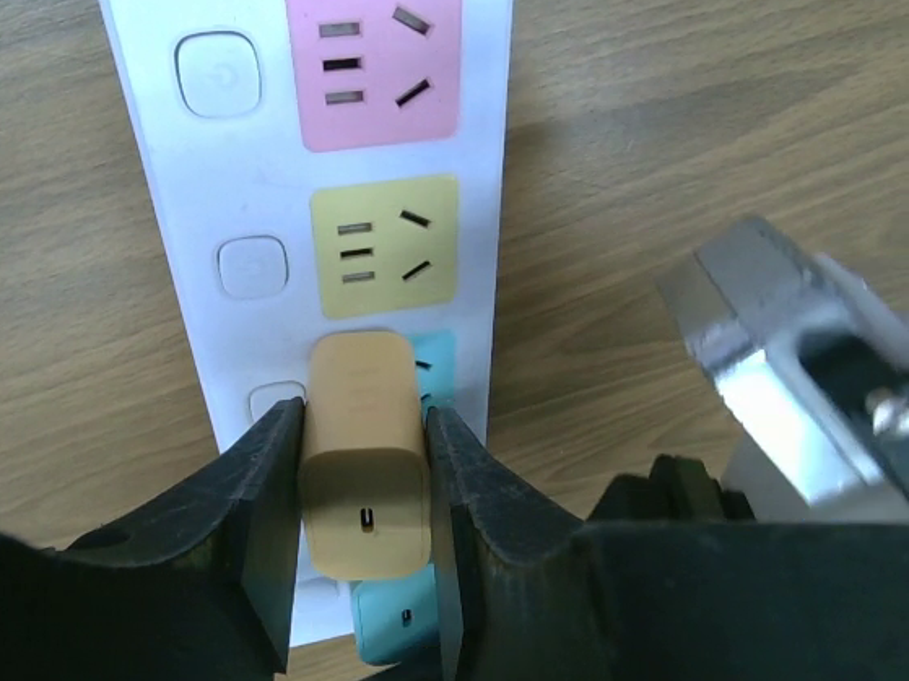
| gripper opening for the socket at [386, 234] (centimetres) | 3.2 |
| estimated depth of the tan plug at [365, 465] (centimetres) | 13.0 |
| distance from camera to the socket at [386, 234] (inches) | 5.6 |
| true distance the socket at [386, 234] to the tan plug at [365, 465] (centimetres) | 5.1 |
